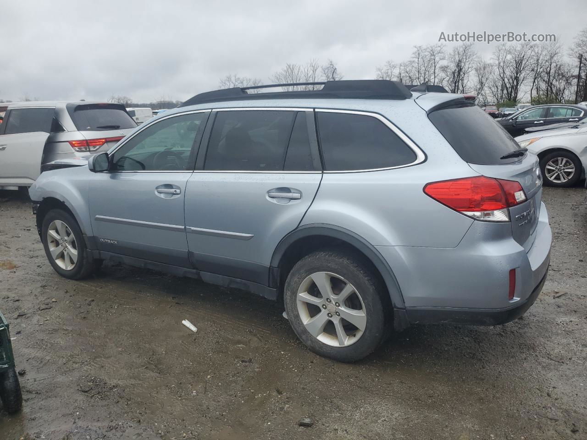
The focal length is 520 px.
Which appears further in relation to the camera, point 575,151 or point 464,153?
point 575,151

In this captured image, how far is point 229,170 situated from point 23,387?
6.33 feet

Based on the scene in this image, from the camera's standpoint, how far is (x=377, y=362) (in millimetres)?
3443

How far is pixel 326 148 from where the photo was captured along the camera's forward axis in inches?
133

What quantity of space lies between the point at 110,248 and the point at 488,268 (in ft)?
10.7

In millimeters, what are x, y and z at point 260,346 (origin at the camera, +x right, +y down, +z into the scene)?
(-233, 898, 3701)

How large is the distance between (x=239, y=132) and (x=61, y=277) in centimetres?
265

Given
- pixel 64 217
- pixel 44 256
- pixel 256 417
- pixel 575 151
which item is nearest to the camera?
pixel 256 417

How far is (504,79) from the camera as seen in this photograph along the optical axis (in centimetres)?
6650

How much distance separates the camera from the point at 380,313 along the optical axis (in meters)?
3.17

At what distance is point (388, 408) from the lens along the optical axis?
293cm

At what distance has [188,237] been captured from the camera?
399 centimetres

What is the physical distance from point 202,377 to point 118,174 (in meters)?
2.07

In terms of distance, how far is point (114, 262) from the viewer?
18.8ft

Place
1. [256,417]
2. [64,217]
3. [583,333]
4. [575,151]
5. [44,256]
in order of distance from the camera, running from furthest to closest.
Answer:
[575,151], [44,256], [64,217], [583,333], [256,417]

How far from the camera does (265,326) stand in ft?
13.3

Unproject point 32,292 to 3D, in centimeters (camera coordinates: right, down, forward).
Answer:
(-242, 67, 482)

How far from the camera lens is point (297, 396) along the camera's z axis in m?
3.07

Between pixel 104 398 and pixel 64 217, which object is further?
pixel 64 217

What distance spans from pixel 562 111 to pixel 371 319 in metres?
16.6

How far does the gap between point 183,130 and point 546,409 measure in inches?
124

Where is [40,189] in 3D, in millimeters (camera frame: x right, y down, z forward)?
(-2454, -291, 5051)

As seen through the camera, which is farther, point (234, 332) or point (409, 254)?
point (234, 332)
